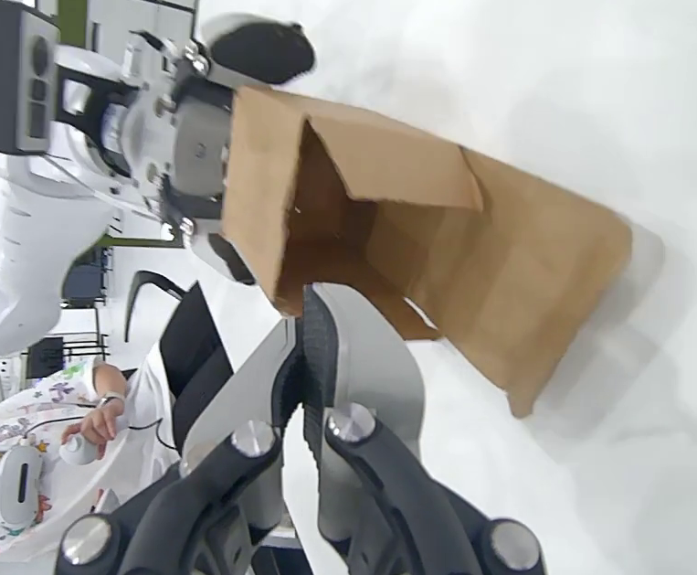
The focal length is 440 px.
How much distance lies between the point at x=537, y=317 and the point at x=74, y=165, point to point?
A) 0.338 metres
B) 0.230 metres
A

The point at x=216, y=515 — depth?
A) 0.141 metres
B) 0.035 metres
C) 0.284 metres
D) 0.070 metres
D

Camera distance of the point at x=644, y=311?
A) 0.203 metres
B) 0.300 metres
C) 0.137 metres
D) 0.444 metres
C

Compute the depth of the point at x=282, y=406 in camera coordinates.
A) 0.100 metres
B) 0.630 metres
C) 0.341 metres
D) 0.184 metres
A

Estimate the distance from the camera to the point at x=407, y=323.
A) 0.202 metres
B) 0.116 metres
A

